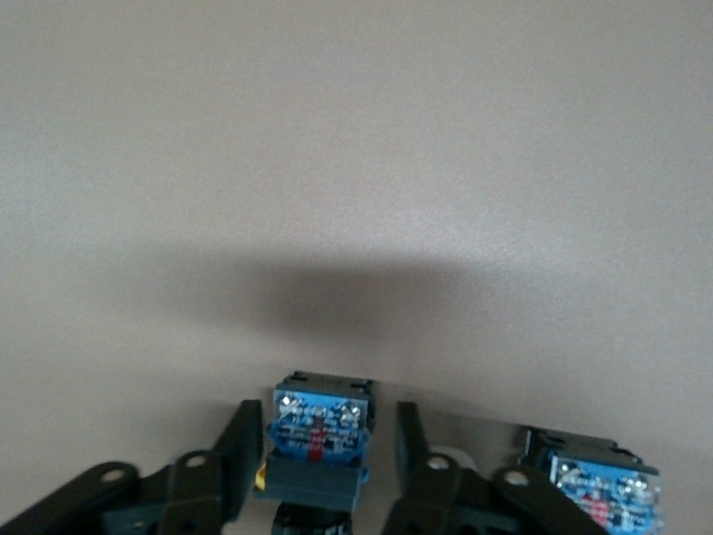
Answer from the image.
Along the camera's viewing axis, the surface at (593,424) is 0.16 m out.
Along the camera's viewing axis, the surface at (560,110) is 0.16 m out.
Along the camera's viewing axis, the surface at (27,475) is 0.18 m out.
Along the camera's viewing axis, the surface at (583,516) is 0.09 m out.
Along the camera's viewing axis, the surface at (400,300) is 0.17 m out.
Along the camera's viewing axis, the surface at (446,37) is 0.17 m out.
